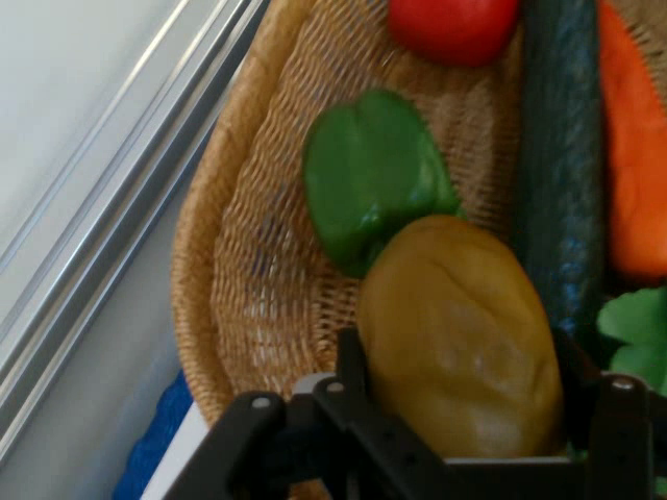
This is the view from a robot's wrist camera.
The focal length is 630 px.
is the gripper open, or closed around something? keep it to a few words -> closed around something
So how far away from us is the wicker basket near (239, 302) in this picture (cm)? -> 29.8
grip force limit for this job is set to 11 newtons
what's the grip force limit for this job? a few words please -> 11 newtons
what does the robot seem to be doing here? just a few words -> moving produce in or out of a basket
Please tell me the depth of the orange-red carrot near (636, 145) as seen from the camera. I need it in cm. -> 28.5
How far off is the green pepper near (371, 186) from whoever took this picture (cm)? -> 27.6
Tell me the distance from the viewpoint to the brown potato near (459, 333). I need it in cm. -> 14.9
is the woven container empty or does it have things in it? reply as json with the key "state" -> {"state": "has things in it"}
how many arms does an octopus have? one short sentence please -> an octopus has eight arms.
